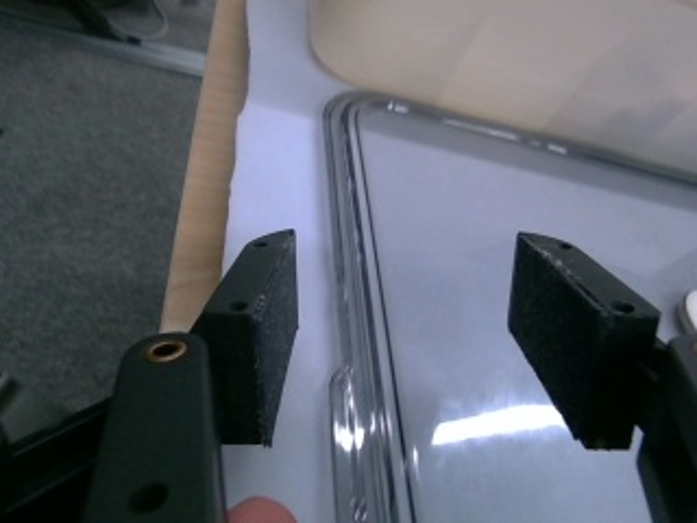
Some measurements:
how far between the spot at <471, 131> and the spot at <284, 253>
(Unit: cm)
14.7 cm.
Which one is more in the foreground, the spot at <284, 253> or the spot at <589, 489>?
The spot at <284, 253>.
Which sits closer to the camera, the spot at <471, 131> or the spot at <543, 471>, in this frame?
The spot at <543, 471>.
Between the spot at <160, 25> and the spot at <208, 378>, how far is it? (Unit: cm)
152.9 cm.
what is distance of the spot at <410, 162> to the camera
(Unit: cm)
18.0 cm.
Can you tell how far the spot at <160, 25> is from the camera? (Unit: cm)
133.3 cm.
